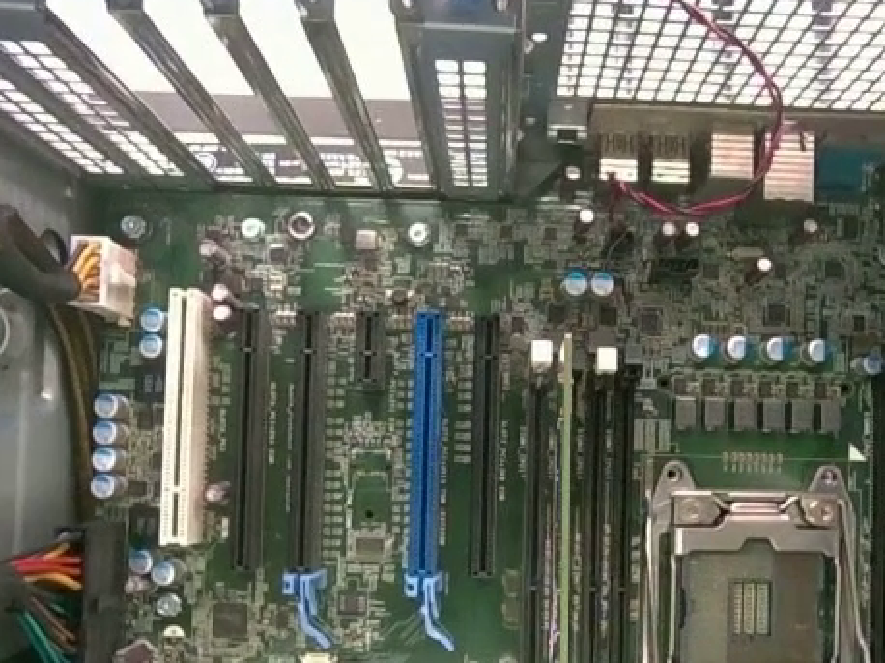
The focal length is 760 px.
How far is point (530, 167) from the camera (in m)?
0.273
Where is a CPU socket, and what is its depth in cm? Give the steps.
Position in the image: (750, 600)
Endpoints: (642, 607), (858, 607)
Size in the image = 858 - 642 = 216 px
Physical size ≈ 7.9 cm
Distance from the camera = focal length * physical size / size in the image = 760 * 7.9 / 216 = 27.8 cm
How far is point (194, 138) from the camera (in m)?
0.229
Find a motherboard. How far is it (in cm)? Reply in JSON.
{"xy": [455, 464], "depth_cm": 27.0}
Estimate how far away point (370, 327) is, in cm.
26.3
